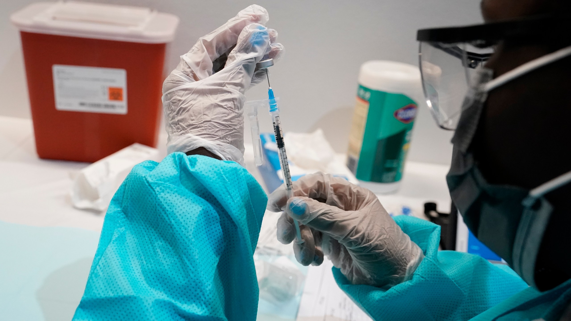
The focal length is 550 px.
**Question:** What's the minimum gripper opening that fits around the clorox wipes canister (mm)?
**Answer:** 82 mm

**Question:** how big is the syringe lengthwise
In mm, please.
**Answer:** 151 mm

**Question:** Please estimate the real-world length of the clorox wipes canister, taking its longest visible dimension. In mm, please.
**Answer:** 181 mm

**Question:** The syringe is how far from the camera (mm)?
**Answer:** 483 mm

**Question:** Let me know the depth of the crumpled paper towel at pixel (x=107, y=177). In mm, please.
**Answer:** 688 mm

